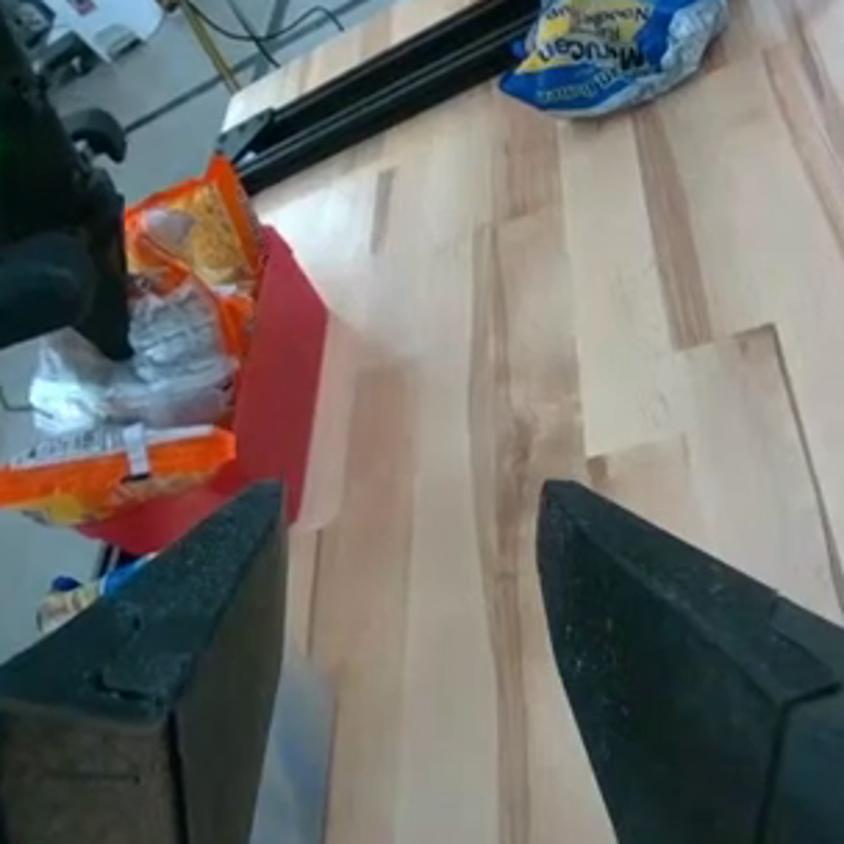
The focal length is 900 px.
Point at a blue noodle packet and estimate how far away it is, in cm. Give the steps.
Location: (623, 31)
Opposite edges: (520, 62), (726, 5)
Size in the image = sqrt((726 - 520)^2 + (62 - 5)^2) = 214 px
Physical size ≈ 11.6 cm
Depth = focal length * physical size / size in the image = 900 * 11.6 / 214 = 48.8 cm
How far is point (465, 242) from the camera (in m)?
0.54
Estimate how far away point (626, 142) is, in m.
0.51
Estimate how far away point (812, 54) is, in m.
0.46
